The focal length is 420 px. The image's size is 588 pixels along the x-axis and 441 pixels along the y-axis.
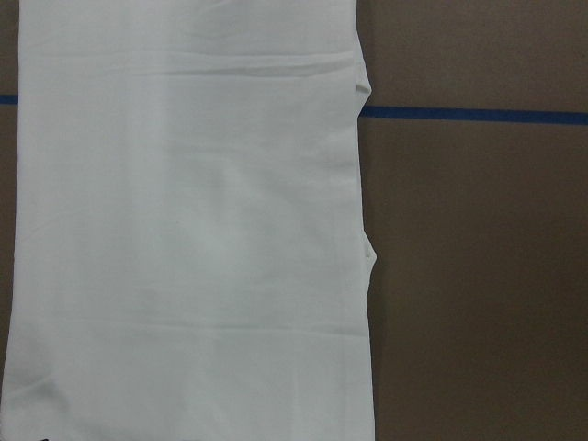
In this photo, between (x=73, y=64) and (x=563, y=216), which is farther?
(x=73, y=64)

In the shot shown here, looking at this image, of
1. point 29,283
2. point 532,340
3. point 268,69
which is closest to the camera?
point 532,340

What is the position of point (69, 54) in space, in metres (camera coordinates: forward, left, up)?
(0.416, 0.221, 0.161)

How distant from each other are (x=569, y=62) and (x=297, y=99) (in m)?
0.23

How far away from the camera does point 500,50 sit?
0.36 metres

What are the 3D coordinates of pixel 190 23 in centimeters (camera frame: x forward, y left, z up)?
(39.7, 9.8, 18.3)

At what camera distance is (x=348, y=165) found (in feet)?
1.21

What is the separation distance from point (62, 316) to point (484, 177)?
15.80 inches

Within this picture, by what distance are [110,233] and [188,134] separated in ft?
0.39

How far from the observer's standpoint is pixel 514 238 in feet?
1.14

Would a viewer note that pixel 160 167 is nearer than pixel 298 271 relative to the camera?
No

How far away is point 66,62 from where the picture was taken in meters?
0.42

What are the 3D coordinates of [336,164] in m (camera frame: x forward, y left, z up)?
(0.369, -0.036, 0.047)

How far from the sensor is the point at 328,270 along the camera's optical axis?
0.36 metres

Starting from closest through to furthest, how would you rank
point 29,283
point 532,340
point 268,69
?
point 532,340 → point 268,69 → point 29,283

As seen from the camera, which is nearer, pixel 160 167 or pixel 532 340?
pixel 532 340

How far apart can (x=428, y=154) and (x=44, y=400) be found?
419 millimetres

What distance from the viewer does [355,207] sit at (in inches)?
14.38

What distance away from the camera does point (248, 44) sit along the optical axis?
1.276 feet

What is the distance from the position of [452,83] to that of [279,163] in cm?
16.2

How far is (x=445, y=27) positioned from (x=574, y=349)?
0.939ft

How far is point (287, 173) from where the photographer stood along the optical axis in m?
0.38

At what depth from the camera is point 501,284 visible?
0.35 m
